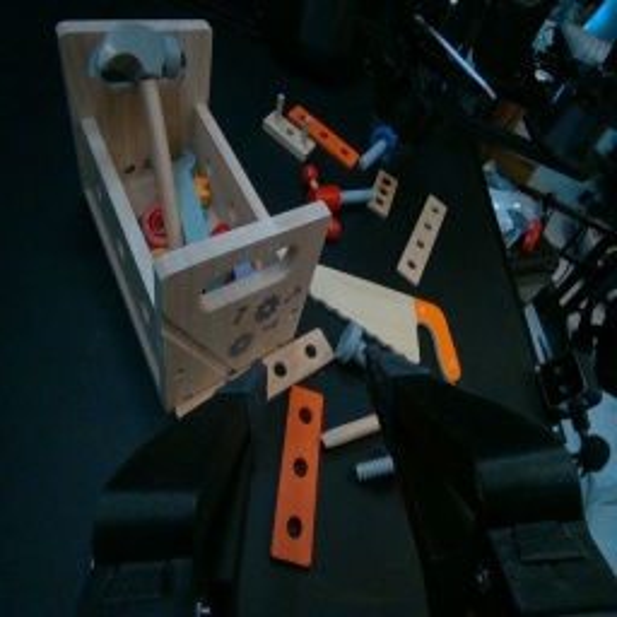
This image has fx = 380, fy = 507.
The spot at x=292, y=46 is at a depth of 51.4 centimeters.
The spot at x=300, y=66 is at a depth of 52.2 centimeters.
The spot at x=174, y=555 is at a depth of 6.6 centimeters.
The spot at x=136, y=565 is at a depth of 6.6 centimeters.
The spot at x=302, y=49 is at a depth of 51.3 centimeters.
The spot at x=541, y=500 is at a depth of 6.5 centimeters.
